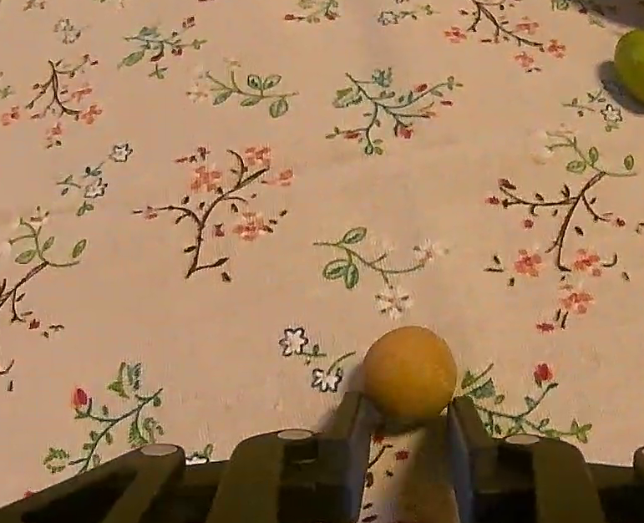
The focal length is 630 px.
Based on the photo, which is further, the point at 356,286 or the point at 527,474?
the point at 356,286

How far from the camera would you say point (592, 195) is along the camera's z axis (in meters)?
0.200

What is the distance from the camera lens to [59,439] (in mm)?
166

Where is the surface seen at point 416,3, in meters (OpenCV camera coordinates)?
(0.040, -0.117, 0.263)

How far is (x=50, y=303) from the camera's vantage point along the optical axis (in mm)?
191

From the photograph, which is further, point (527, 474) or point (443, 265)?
point (443, 265)

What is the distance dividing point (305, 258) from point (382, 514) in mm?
81

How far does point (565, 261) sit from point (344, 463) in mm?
117

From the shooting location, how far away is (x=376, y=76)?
0.238 meters

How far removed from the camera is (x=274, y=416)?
167mm

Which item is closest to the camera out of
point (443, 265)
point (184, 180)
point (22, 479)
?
point (22, 479)

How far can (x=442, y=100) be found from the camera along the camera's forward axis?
0.746 feet

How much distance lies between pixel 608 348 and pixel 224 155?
145 millimetres

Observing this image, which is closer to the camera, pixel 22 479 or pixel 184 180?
pixel 22 479

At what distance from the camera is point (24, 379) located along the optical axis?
17.6 cm

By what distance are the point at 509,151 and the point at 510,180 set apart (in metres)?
0.013

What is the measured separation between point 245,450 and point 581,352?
11.3 centimetres

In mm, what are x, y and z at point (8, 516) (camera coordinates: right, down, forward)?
(-45, 35, 74)

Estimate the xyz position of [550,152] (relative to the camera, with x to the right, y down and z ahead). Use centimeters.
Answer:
(8.2, -4.0, 21.2)

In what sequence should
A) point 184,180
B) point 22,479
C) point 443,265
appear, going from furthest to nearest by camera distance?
point 184,180, point 443,265, point 22,479

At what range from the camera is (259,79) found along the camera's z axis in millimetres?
241

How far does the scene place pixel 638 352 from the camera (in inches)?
6.58

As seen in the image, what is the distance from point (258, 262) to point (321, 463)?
0.099m
